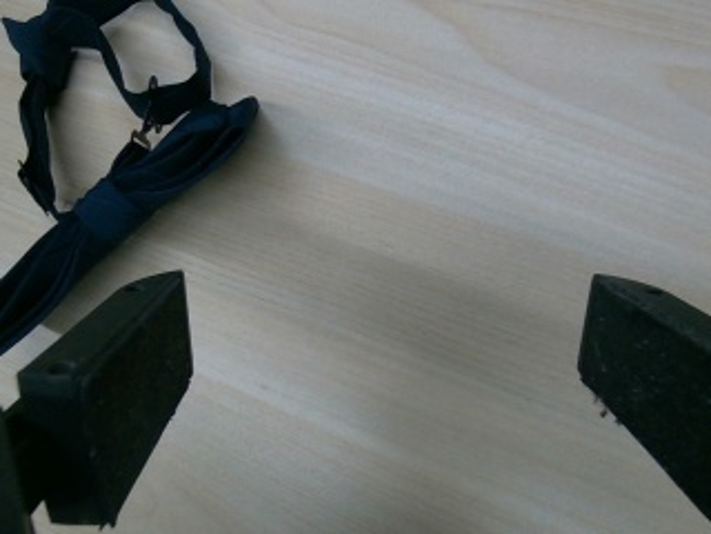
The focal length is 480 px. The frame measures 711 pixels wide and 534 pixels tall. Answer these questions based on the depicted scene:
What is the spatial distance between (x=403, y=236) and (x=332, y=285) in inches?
1.14

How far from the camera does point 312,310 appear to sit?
0.535ft

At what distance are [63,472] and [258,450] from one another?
0.10m

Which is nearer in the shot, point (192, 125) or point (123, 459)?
point (123, 459)

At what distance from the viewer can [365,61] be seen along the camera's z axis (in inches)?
6.79

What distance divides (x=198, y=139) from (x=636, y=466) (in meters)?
0.17

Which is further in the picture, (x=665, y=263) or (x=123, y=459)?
(x=665, y=263)

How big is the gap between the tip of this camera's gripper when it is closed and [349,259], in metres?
0.05

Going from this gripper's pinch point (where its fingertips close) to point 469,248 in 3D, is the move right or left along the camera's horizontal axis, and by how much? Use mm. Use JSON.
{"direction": "right", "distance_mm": 31}

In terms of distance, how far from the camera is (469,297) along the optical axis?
15.7 centimetres

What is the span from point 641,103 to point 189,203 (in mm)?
156

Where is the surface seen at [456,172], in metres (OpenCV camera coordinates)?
(0.034, -0.032, 0.163)

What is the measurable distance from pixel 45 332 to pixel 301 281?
0.10 m

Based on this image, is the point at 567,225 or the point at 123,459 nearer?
the point at 123,459

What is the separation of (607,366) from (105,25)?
0.695ft

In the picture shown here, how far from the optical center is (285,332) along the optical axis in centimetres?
16.3

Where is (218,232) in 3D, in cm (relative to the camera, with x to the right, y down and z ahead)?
(-4.9, -1.2, 17.1)

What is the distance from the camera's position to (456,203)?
6.35 inches

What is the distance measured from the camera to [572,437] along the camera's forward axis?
147mm

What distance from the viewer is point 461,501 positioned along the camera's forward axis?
0.488ft

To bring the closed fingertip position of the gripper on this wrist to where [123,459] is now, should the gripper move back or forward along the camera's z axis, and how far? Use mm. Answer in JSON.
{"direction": "back", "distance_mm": 42}

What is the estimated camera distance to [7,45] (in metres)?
0.20

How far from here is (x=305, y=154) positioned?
0.17 meters

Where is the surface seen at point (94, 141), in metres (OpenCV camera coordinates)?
(-0.101, -0.049, 0.184)

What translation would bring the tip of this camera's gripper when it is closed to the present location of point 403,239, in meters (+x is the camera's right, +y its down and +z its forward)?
(0.010, -0.016, 0.050)
